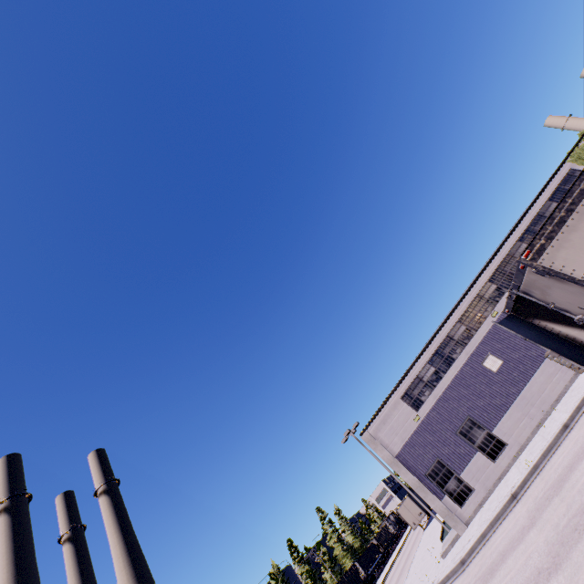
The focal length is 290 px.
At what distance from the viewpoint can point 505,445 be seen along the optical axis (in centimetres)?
1845

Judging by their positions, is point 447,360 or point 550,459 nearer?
point 550,459

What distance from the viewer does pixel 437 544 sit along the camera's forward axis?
75.0 ft

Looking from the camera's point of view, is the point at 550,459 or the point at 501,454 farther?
the point at 501,454

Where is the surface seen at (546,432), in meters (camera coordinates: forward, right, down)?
(16.11, 14.02, 7.73)

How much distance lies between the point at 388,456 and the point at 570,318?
61.8ft

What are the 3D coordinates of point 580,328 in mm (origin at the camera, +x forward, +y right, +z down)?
(5734, 5672, 726)

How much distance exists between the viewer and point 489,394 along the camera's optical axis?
19.7m

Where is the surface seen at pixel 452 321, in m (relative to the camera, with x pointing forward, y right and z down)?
(22.39, 12.28, 2.27)

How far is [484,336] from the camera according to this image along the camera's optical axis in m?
21.0

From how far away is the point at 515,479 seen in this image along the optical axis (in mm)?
15359

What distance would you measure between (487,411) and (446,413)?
2.47m

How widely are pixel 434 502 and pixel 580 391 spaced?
10818 millimetres

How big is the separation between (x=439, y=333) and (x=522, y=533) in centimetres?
1323

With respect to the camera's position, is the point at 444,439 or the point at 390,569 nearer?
the point at 444,439

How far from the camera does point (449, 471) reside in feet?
63.3

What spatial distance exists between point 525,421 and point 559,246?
19.9 m

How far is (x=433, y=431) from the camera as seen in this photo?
20359mm

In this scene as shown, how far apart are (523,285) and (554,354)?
4.33 ft

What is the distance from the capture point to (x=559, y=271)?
159 inches

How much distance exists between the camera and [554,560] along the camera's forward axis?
793cm

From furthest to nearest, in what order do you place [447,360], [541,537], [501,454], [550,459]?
1. [447,360]
2. [501,454]
3. [550,459]
4. [541,537]

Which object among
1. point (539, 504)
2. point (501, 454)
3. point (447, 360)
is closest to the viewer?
point (539, 504)
